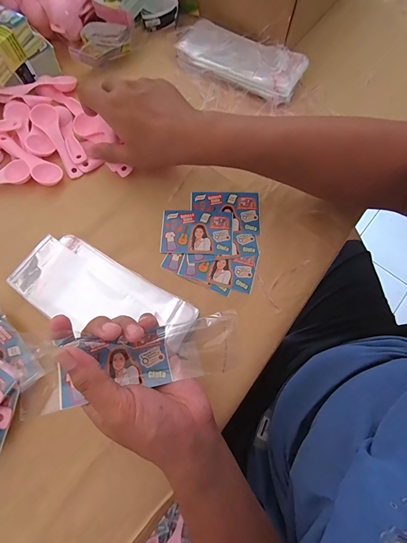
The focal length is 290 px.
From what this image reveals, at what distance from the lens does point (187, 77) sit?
44.1cm

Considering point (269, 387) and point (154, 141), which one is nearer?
point (154, 141)

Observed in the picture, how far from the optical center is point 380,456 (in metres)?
0.251

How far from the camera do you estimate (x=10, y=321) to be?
0.319 metres

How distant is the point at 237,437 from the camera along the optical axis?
19.78 inches

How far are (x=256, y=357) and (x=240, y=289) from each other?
80mm

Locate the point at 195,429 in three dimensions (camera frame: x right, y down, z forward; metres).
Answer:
(-0.007, 0.128, 0.232)

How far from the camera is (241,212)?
1.237 feet

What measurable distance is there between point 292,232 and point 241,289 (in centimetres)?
10.2

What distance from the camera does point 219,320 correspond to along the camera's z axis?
0.827 ft

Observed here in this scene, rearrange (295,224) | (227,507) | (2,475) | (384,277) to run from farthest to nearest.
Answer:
(384,277), (295,224), (2,475), (227,507)

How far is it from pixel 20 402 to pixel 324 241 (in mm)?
391

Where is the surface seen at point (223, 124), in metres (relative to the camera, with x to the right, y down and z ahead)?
(0.021, -0.151, 0.294)

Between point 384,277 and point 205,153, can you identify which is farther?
point 384,277

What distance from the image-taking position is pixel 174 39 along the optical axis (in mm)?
459

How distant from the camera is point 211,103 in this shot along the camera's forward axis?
429 millimetres

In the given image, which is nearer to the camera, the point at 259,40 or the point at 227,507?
the point at 227,507

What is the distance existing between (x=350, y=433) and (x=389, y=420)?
44mm

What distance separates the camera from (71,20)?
43.4 centimetres

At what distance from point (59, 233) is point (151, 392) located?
0.797ft

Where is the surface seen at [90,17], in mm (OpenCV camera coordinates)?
(-184, -415, 466)

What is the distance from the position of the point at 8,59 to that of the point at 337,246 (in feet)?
1.684

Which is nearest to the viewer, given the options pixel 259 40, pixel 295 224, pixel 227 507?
pixel 227 507
